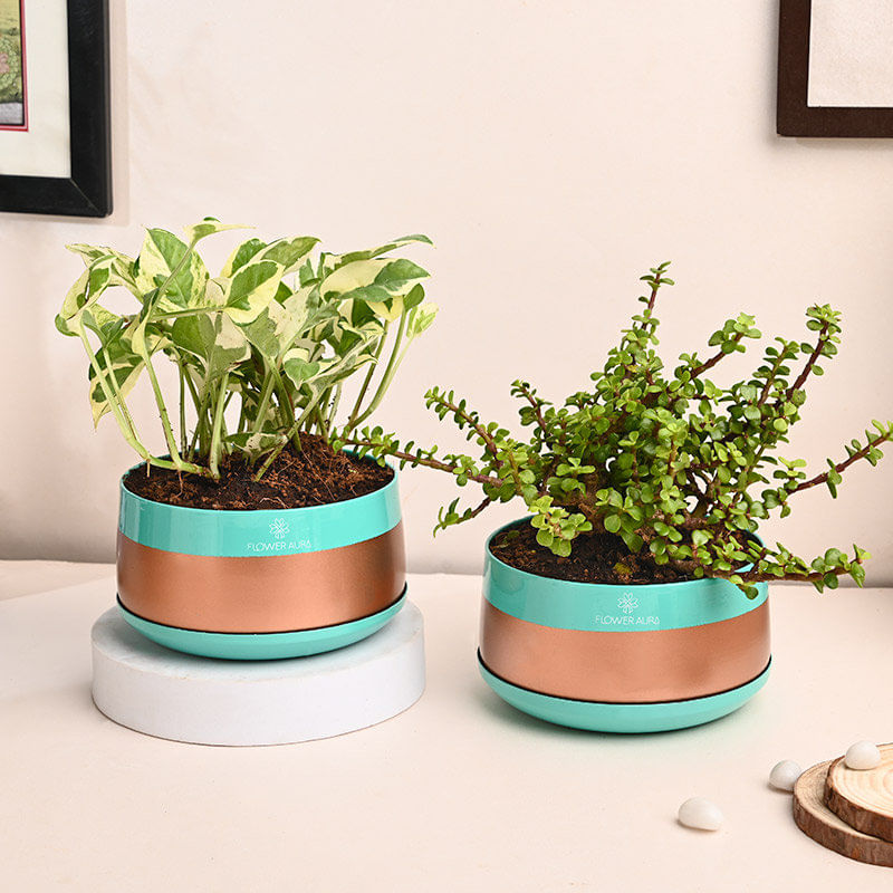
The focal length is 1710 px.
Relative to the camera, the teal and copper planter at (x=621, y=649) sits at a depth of 901 mm.
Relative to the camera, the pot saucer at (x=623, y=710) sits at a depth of 908 mm.
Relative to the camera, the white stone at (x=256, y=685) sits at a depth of 924 mm.
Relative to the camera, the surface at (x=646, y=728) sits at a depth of 923 mm.
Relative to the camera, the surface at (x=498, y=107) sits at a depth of 1174 mm.
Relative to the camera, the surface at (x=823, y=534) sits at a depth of 1229 mm.
